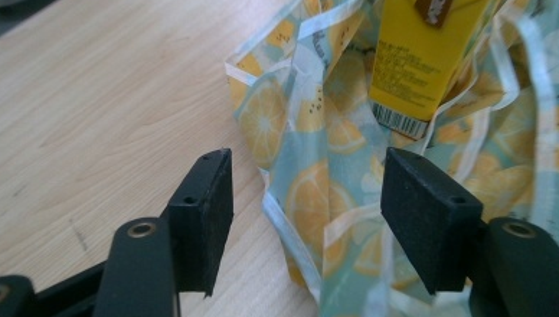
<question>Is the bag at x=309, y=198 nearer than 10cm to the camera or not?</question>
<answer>No</answer>
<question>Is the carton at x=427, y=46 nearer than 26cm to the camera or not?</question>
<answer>Yes</answer>
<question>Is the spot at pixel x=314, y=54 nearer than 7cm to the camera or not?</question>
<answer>No</answer>
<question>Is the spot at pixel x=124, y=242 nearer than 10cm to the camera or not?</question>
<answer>Yes</answer>
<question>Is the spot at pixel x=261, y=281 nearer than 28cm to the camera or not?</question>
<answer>Yes</answer>
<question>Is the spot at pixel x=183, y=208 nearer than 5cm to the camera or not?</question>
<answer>No</answer>
